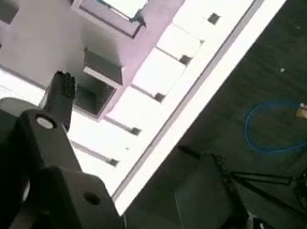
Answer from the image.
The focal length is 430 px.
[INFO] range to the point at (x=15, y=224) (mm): 95
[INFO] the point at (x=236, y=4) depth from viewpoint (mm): 355
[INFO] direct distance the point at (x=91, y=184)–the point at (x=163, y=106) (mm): 300
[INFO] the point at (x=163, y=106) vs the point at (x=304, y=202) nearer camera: point at (x=163, y=106)
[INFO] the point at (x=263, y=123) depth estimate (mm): 1422
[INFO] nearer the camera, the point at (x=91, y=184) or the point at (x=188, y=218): point at (x=91, y=184)
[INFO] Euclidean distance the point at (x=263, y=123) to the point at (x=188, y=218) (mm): 1322
